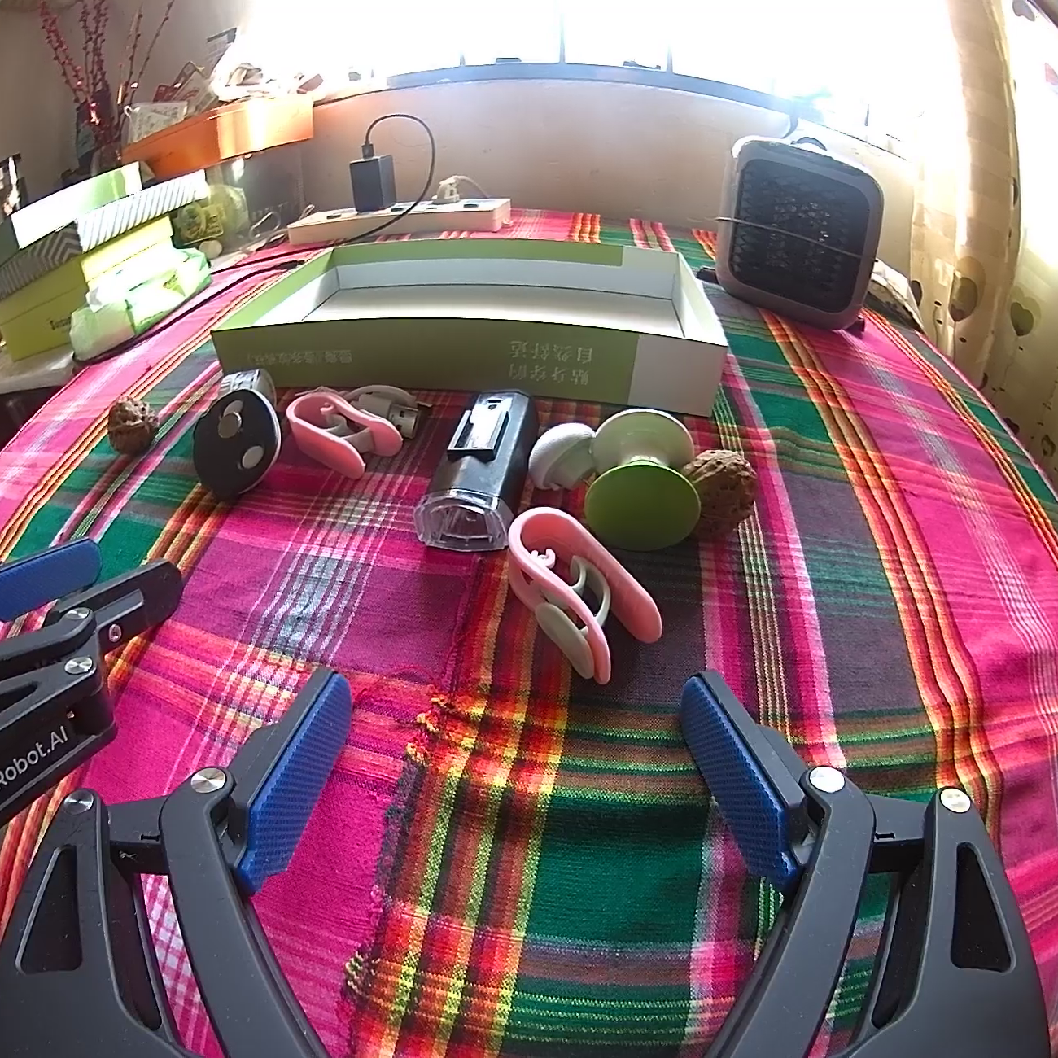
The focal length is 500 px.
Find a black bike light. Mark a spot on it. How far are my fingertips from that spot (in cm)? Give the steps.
Where the fingertips would meet: at (515, 684), depth ≈ 12.9 cm
Black bike light: at (479, 477), depth ≈ 14.6 cm
Ahead = object depth − fingertip depth = 14.6 − 12.9 = 1.7 cm
Right of the fingertips ≈ -1.0 cm
Down from the fingertips ≈ -5.7 cm
Total distance = √(ahead² + right² + down²) = √(1.7² + (-1.0)² + (-5.7)²) = 6.0 cm
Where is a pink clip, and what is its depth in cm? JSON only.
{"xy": [332, 428], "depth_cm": 18.0}
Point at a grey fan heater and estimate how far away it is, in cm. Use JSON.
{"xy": [799, 228], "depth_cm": 24.8}
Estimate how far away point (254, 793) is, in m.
0.067
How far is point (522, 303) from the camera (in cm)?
28.4
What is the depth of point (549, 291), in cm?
29.9
